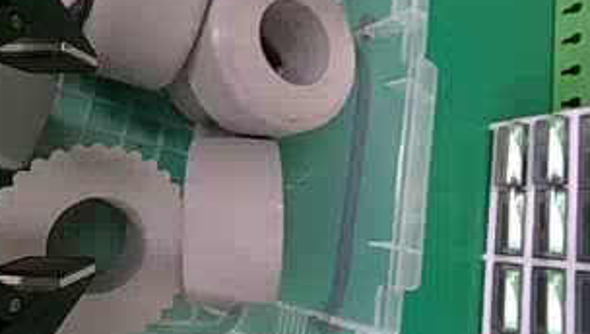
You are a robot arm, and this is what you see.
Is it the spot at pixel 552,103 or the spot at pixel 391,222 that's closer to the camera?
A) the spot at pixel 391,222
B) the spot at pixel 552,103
A)
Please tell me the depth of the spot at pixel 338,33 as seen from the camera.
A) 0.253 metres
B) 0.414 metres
A)
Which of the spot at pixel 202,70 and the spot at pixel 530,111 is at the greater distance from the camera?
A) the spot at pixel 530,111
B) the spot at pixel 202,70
A)
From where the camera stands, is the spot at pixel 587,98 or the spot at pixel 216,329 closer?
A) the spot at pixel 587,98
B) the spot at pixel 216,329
B)
